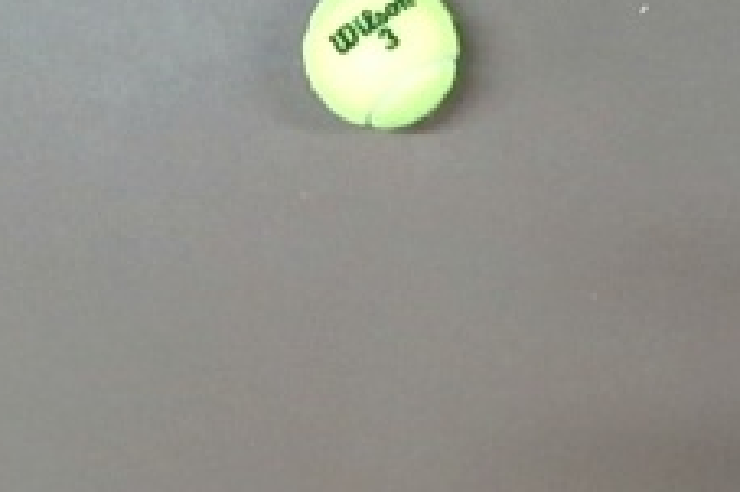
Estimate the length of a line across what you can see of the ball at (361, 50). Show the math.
Real size ~ 6.7 cm
Opposite edges: (304, 50), (458, 50)
Size in pixels = 458 - 304 = 154 px
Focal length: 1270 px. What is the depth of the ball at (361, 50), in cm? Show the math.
Distance from the camera = focal length * real size / size in pixels = 1270 * 6.7 / 154 = 55.3 cm
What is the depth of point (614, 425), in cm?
63.2
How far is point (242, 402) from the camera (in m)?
0.638
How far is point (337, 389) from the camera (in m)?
0.634
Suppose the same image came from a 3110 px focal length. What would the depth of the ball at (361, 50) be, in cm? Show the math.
Distance from the camera = focal length * real size / size in pixels = 3110 * 6.7 / 154 = 135.3 cm
